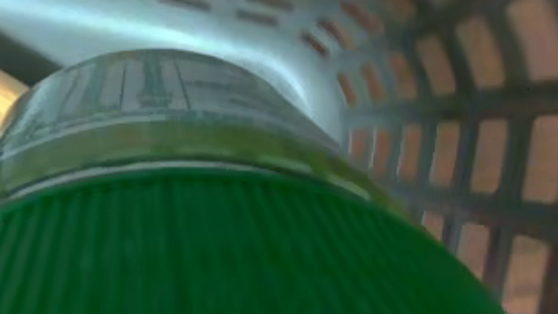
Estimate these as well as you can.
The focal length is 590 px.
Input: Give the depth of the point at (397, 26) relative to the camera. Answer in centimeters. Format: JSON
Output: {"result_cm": 20.6}
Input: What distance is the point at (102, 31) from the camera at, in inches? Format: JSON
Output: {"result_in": 10.0}
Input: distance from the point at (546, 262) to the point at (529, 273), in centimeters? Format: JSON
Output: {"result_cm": 0.6}
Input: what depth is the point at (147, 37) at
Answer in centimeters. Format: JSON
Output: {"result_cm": 25.7}
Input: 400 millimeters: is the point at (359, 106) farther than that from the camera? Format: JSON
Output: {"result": false}
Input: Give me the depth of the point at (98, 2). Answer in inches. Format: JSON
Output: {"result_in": 9.5}
